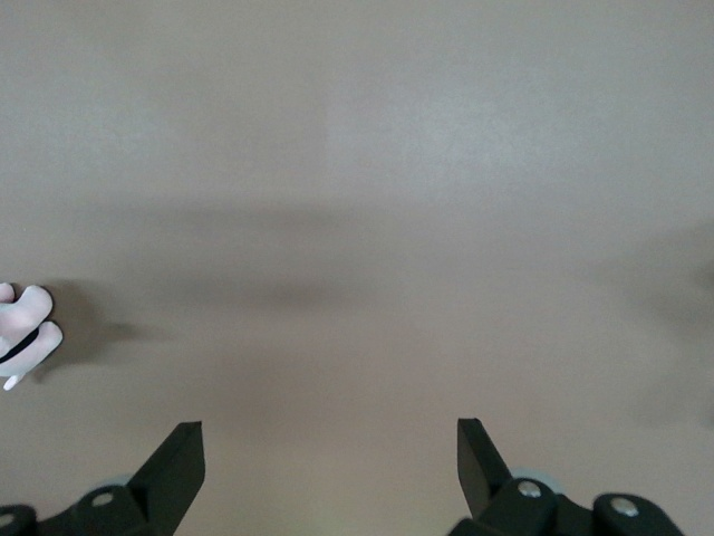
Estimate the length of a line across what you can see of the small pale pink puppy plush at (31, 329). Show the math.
True size ≈ 11.2 cm
Edges: (31, 286), (31, 370)
Size in the image = 370 − 286 = 84 px
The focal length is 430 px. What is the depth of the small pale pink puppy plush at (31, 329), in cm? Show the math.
Depth = focal length × true size ÷ size in the image = 430 × 11.2 ÷ 84 = 57.3 cm
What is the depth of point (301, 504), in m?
0.642
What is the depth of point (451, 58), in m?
0.493
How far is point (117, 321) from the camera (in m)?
0.590
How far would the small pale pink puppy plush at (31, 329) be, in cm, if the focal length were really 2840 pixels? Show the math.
Depth = focal length × true size ÷ size in the image = 2840 × 11.2 ÷ 84 = 378.7 cm
